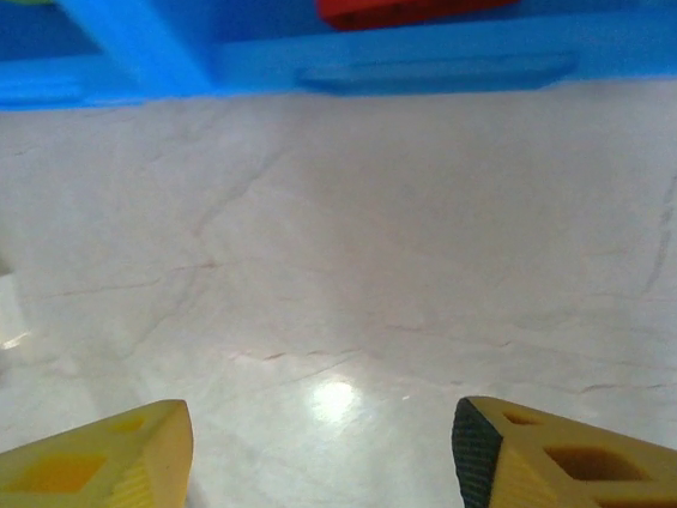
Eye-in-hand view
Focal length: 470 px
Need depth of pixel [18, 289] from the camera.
Its depth is about 26.8 centimeters.

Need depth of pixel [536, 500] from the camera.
Its depth is about 6.3 centimeters.

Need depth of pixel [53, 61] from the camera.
Its depth is about 16.0 centimeters.

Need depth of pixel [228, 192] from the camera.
Its depth is about 21.5 centimeters.

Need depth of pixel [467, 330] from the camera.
Its depth is about 20.1 centimeters.

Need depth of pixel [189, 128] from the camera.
Its depth is about 21.2 centimeters.

